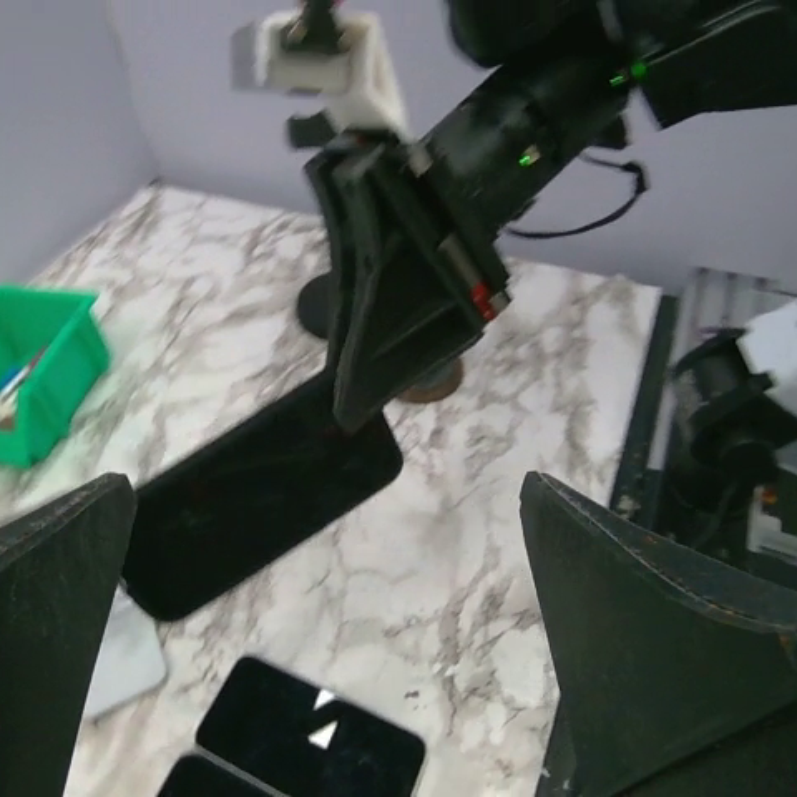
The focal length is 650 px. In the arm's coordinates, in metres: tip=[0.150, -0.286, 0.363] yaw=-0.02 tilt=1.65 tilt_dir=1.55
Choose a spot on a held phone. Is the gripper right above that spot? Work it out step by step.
Held phone: pixel (259, 507)
Where the gripper would land: below the image
Offset right in the image ≈ -0.049 m
Offset up in the image ≈ 0.094 m
Image right, in the arm's axes = (cos(yaw), sin(yaw)) = (cos(-0.02), sin(-0.02)) = (1.000, -0.020)
Image up, in the arm's axes = (-sin(yaw), cos(yaw)) = (0.020, 1.000)
Move = offset right · image right + offset up · image up = -0.049 · (1.000, -0.020) + 0.094 · (0.020, 1.000) = (-0.047, 0.095) m
Target = tip + move = (0.150, -0.286) + (-0.047, 0.095) = (0.103, -0.191) m
Length of the move = √((-0.047)² + 0.095²) = 0.106 m
Lined up (within 0.02 m)? 0.106 ≥ 0.02, so no
